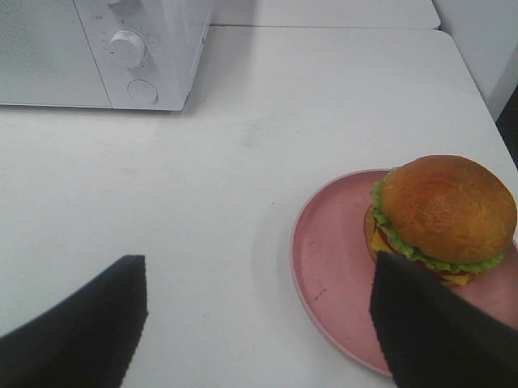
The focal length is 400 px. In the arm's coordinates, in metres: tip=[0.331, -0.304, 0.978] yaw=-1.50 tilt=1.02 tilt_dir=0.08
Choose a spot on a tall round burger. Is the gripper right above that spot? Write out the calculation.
Tall round burger: pixel (443, 217)
Going straight down, the gripper lands: below the picture
Gap right in the picture ≈ 0.146 m
Gap up in the picture ≈ 0.121 m
Picture right, in the arm's axes = (cos(yaw), sin(yaw)) = (cos(-1.50), sin(-1.50)) = (0.071, -0.997)
Picture up, in the arm's axes = (-sin(yaw), cos(yaw)) = (0.997, 0.071)
Move = gap right * picture right + gap up * picture up = 0.146 * (0.071, -0.997) + 0.121 * (0.997, 0.071) = (0.131, -0.137) m
Target = tip + move = (0.331, -0.304) + (0.131, -0.137) = (0.462, -0.441) m
Distance to move = sqrt(0.131^2 + (-0.137)^2) = 0.190 m
Lined up (within 0.02 m)? 0.190 >= 0.02, so no
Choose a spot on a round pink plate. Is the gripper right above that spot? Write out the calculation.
Round pink plate: pixel (333, 267)
Going straight down, the gripper lands: below the picture
Gap right in the picture ≈ 0.072 m
Gap up in the picture ≈ 0.120 m
Picture right, in the arm's axes = (cos(yaw), sin(yaw)) = (cos(-1.50), sin(-1.50)) = (0.071, -0.997)
Picture up, in the arm's axes = (-sin(yaw), cos(yaw)) = (0.997, 0.071)
Move = gap right * picture right + gap up * picture up = 0.072 * (0.071, -0.997) + 0.120 * (0.997, 0.071) = (0.125, -0.063) m
Target = tip + move = (0.331, -0.304) + (0.125, -0.063) = (0.456, -0.367) m
Distance to move = sqrt(0.125^2 + (-0.063)^2) = 0.140 m
Lined up (within 0.02 m)? 0.140 >= 0.02, so no
